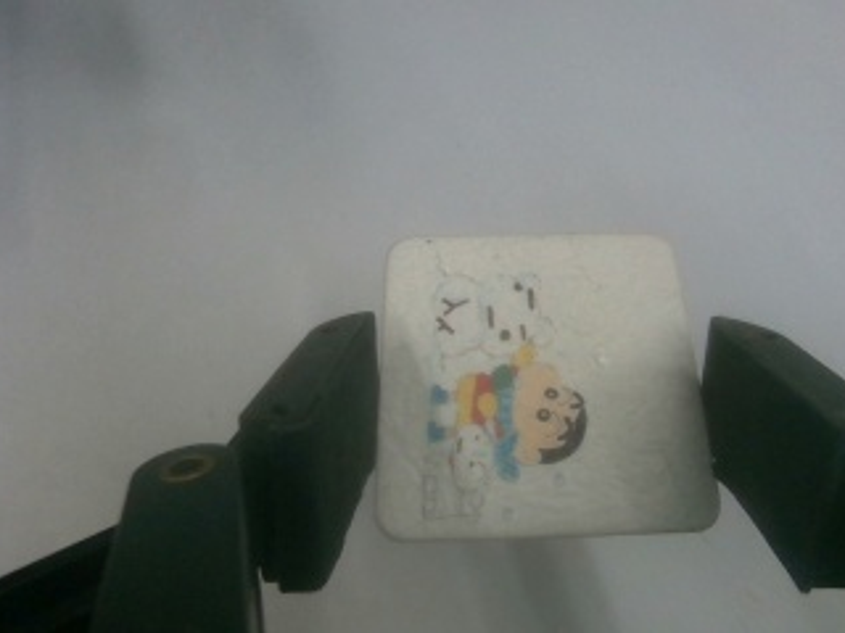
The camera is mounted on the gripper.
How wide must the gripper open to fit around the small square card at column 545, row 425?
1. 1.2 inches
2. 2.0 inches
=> 2
